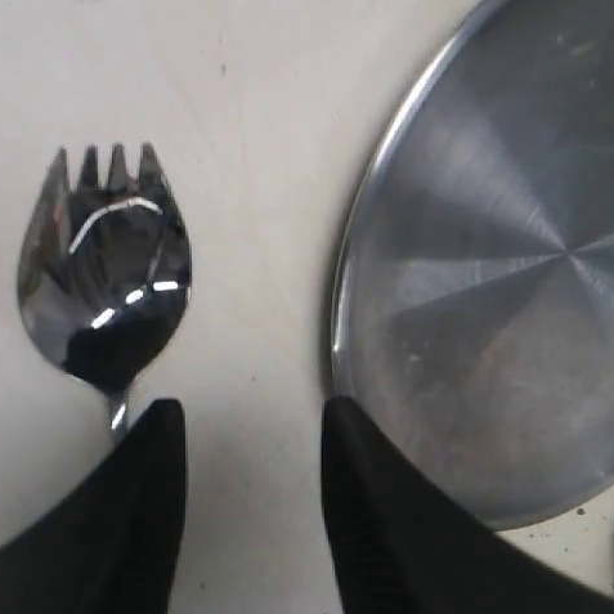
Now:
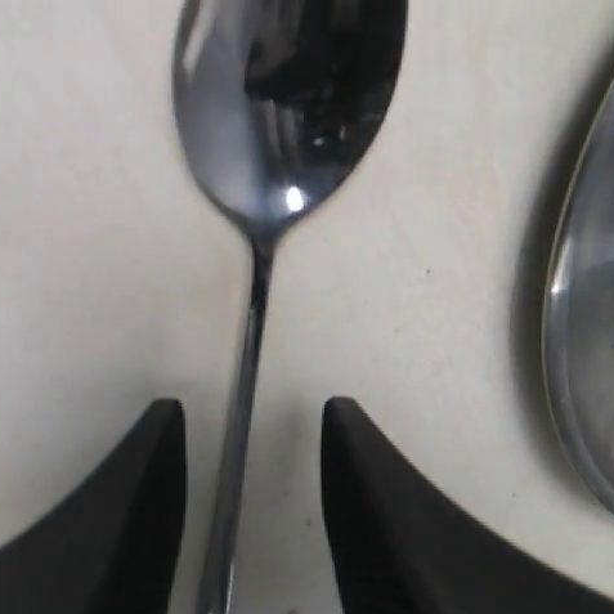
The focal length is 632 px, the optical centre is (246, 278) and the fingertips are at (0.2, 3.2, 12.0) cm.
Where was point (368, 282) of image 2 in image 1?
[208, 397]
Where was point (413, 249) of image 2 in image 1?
[238, 366]
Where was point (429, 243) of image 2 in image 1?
[249, 360]
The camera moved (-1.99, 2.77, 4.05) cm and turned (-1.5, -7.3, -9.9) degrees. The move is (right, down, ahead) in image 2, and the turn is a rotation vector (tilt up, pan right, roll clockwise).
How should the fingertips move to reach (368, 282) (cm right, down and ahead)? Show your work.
In image 1: (208, 397)
Lens distortion: small
Corrected for the turn = (208, 397) rotated by (1.5, 7.3, 9.9) degrees = (270, 379)
Parallax in x = 270 - 368 = -98 px
Pixels from centre = 270 - 246 = 24 px
Depth = (focal length * move right - pixels from centre * move ahead) / parallax = (632 * (-1.99) - 24 * 4.05) / (-98) = (-1257.68 - 97.2) / (-98) = -1354.88 / (-98) = 13.8 cm
Right of the camera = (x - centre x) * depth / focal length = (368 - 246) * 13.8 / 632 = 2.7 cm
Down from the camera = (y - centre y) * depth / focal length = (282 - 278) * 13.8 / 632 = 0.1 cm
From the fingertips = (right, down, depth) - fingertips = (2.7, 0.1, 13.8) - (0.2, 3.2, 12.0) = (2.5, -3.1, 1.8) cm
Would closing now pinch that exact spot? no
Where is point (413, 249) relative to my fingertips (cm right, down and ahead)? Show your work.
In image 1: (238, 366)
Lens distortion: small
Corrected for the turn = (238, 366) rotated by (1.5, 7.3, 9.9) degrees = (305, 354)
Parallax in x = 305 - 413 = -108 px
Pixels from centre = 305 - 246 = 59 px
Depth = (focal length * move right - pixels from centre * move ahead) / parallax = (632 * (-1.99) - 59 * 4.05) / (-108) = (-1257.68 - 238.95) / (-108) = -1496.63 / (-108) = 13.9 cm
Right of the camera = (x - centre x) * depth / focal length = (413 - 246) * 13.9 / 632 = 3.7 cm
Down from the camera = (y - centre y) * depth / focal length = (249 - 278) * 13.9 / 632 = -0.6 cm
From the fingertips = (right, down, depth) - fingertips = (3.7, -0.6, 13.9) - (0.2, 3.2, 12.0) = (3.5, -3.8, 1.9) cm
Would closing now pinch that exact spot? no
